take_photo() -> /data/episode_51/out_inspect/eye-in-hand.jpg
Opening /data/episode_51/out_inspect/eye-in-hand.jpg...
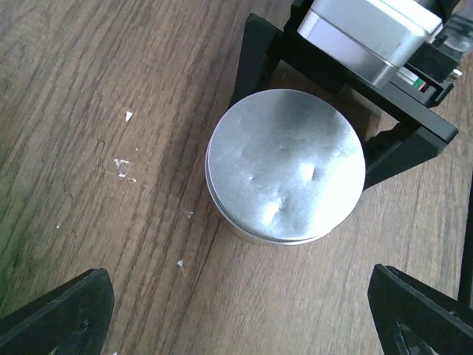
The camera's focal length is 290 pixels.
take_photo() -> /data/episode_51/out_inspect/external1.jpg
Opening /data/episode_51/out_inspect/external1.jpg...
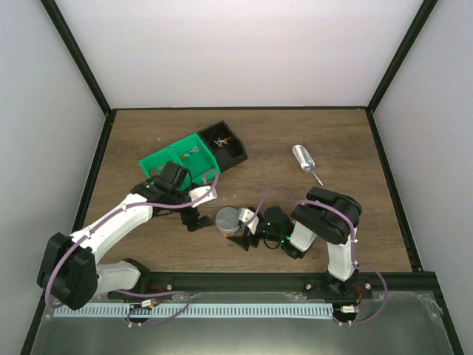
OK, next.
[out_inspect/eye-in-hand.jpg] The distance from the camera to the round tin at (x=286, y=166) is 14.7 cm.
